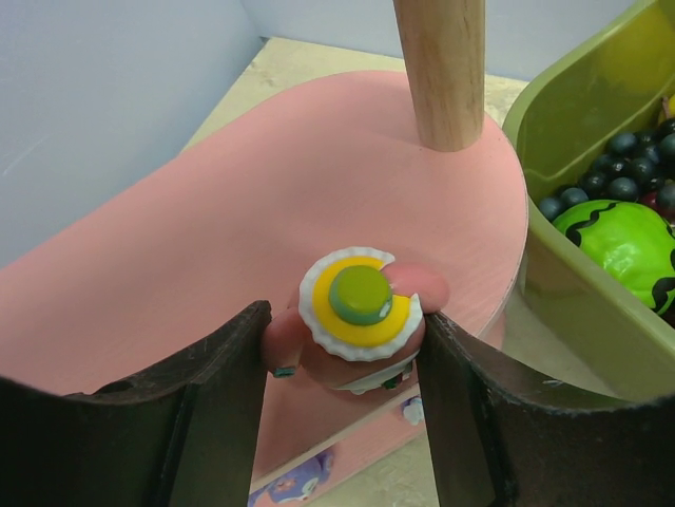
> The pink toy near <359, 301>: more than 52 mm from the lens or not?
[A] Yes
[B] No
A
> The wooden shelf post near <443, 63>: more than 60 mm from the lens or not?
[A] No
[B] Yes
B
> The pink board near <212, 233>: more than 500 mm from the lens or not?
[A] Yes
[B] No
B
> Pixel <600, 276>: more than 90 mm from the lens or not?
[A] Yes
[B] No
A
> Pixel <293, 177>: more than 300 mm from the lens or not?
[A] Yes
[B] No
B
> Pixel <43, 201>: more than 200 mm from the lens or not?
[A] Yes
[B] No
A
